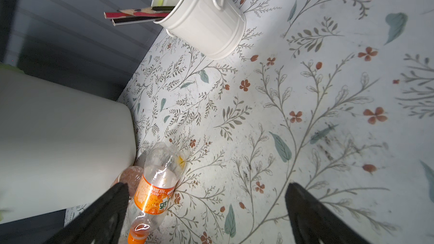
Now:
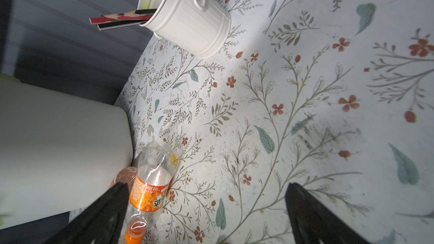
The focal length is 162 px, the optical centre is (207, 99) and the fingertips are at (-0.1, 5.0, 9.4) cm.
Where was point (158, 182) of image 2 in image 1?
[164, 185]
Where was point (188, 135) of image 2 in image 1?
[197, 137]
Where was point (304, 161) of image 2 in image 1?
[324, 173]
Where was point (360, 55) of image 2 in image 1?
[389, 66]
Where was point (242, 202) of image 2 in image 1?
[254, 210]
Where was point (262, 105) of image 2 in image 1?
[278, 111]
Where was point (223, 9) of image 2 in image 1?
[239, 10]
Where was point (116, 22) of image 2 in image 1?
[131, 18]
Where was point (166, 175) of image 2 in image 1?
[172, 177]
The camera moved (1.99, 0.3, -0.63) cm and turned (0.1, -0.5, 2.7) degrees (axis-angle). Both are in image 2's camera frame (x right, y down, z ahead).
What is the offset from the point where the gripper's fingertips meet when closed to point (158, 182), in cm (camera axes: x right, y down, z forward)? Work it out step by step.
Match in image 1: (164, 185)
Lens distortion: small
Without the rotation = (164, 185) rotated by (-0.1, 0.5, -2.7) degrees = (170, 187)
Parallax in x = 170 − 158 = 12 px
Pixels from centre = 170 − 207 = -37 px
Depth = (focal length × move right − pixels from centre × move ahead) ÷ parallax = (162 × 1.99 − (-37) × (-0.63)) ÷ 12 = (322.38 − 23.31) ÷ 12 = 299.07 ÷ 12 = 24.9 cm
Right of the camera ≈ -7.6 cm
Down from the camera ≈ 12.0 cm
From the fingertips = (right, down, depth) − fingertips = (-7.6, 12.0, 24.9) − (-0.1, 5.0, 9.4) = (-7.5, 7.0, 15.5) cm
Is that point where the fingertips would close? no
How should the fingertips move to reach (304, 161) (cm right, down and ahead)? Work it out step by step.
Match in image 1: (324, 173)
Lens distortion: small
Without the rotation = (324, 173) rotated by (-0.1, 0.5, -2.7) degrees = (330, 168)
Parallax in x = 330 − 304 = 26 px
Pixels from centre = 330 − 207 = 123 px
Depth = (focal length × move right − pixels from centre × move ahead) ÷ parallax = (162 × 1.99 − 123 × (-0.63)) ÷ 26 = (322.38 − (-77.49)) ÷ 26 = 399.87 ÷ 26 = 15.4 cm
Right of the camera ≈ 9.3 cm
Down from the camera ≈ 5.6 cm
From the fingertips = (right, down, depth) − fingertips = (9.3, 5.6, 15.4) − (-0.1, 5.0, 9.4) = (9.4, 0.6, 6.0) cm
Is that point where the fingertips would close? no
